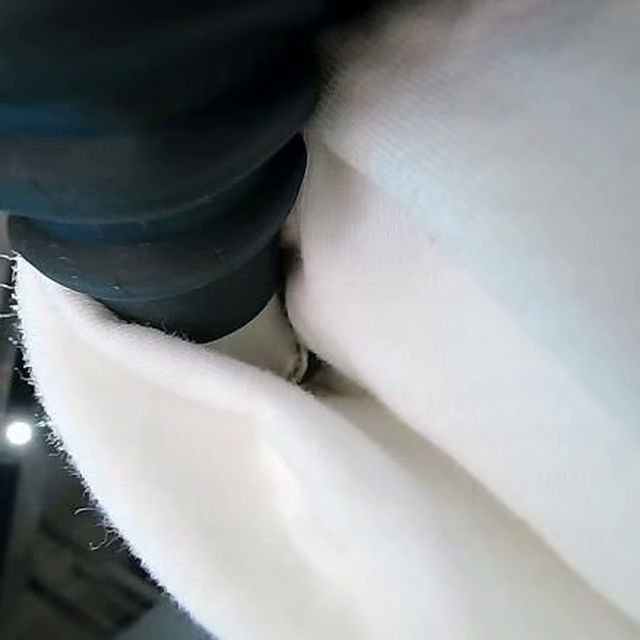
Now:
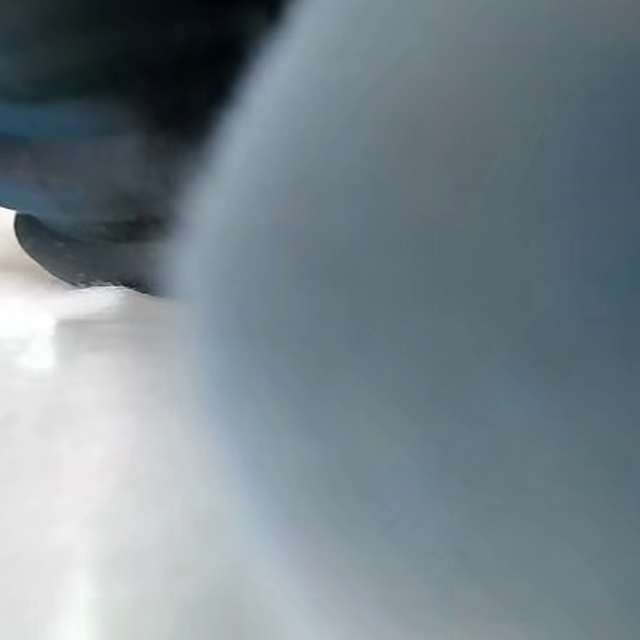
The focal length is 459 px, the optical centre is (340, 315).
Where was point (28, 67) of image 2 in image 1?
on the gripper
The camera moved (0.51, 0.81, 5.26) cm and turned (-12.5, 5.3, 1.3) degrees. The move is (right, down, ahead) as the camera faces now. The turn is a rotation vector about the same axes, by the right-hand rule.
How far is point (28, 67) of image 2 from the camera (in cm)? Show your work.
In image 1: it moves with the camera, so can't triangulate
Depth by eye ≈ 5.6 cm
